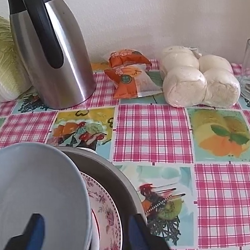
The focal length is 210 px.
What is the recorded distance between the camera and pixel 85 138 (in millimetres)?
340

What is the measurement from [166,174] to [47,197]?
194 millimetres

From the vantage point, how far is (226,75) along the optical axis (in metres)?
0.325

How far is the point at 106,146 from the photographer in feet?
1.077

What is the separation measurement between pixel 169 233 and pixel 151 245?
0.173 m

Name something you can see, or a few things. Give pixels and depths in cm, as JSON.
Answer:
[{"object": "flowered plate", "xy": [108, 220], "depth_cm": 20.2}]

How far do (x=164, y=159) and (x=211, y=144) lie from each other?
0.085 m

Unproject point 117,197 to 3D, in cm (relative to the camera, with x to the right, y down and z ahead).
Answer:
(-0.7, 7.6, 21.0)

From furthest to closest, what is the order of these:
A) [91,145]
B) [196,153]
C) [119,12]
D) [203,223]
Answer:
[119,12] → [91,145] → [196,153] → [203,223]

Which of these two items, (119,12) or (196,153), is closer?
(196,153)

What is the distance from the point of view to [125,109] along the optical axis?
0.380m

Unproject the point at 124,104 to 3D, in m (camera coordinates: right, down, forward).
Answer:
(-0.001, -0.038, 0.389)

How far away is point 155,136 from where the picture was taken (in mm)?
332

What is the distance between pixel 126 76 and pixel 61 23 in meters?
0.150

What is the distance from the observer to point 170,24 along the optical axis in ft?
1.547

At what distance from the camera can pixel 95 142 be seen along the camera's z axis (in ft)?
1.099

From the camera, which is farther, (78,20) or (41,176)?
(78,20)

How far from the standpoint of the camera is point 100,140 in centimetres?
33.7
